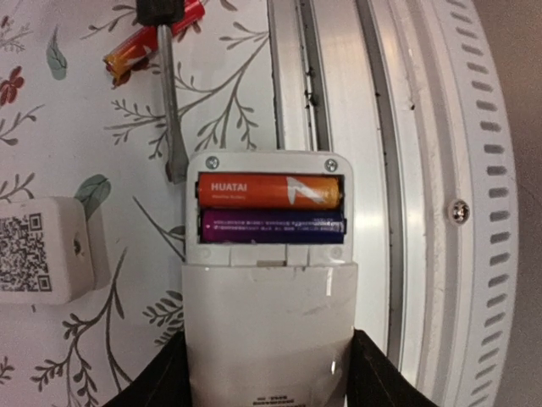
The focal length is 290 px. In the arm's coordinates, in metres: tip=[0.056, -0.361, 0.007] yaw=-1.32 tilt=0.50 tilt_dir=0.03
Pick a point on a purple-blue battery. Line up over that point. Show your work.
Purple-blue battery: pixel (223, 225)
Where the gripper would land: (269, 346)
Error right in the image ≈ -0.015 m
Error up in the image ≈ 0.044 m
Image right, in the arm's axes = (cos(yaw), sin(yaw)) = (cos(-1.32), sin(-1.32)) = (0.248, -0.969)
Image up, in the arm's axes = (-sin(yaw), cos(yaw)) = (0.969, 0.248)
Move = error right × image right + error up × image up = -0.015 × (0.248, -0.969) + 0.044 × (0.969, 0.248) = (0.039, 0.025) m
Goal = tip + move = (0.056, -0.361) + (0.039, 0.025) = (0.095, -0.336) m
Distance to move = √(0.039² + 0.025²) = 0.046 m
Lined up already (within 0.02 m)? 0.046 ≥ 0.02, so no
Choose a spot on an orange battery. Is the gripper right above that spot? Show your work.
Orange battery: pixel (218, 190)
Where the gripper would land: (269, 346)
Error right in the image ≈ -0.016 m
Error up in the image ≈ 0.054 m
Image right, in the arm's axes = (cos(yaw), sin(yaw)) = (cos(-1.32), sin(-1.32)) = (0.248, -0.969)
Image up, in the arm's axes = (-sin(yaw), cos(yaw)) = (0.969, 0.248)
Move = error right × image right + error up × image up = -0.016 × (0.248, -0.969) + 0.054 × (0.969, 0.248) = (0.048, 0.029) m
Goal = tip + move = (0.056, -0.361) + (0.048, 0.029) = (0.104, -0.332) m
Distance to move = √(0.048² + 0.029²) = 0.056 m
Lined up (within 0.02 m)? 0.056 ≥ 0.02, so no
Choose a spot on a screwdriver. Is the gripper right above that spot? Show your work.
Screwdriver: pixel (161, 14)
Where the gripper would land: (269, 346)
Error right in the image ≈ -0.033 m
Error up in the image ≈ 0.098 m
Image right, in the arm's axes = (cos(yaw), sin(yaw)) = (cos(-1.32), sin(-1.32)) = (0.248, -0.969)
Image up, in the arm's axes = (-sin(yaw), cos(yaw)) = (0.969, 0.248)
Move = error right × image right + error up × image up = -0.033 × (0.248, -0.969) + 0.098 × (0.969, 0.248) = (0.087, 0.056) m
Goal = tip + move = (0.056, -0.361) + (0.087, 0.056) = (0.143, -0.305) m
Distance to move = √(0.087² + 0.056²) = 0.103 m
Lined up (within 0.02 m)? 0.103 ≥ 0.02, so no
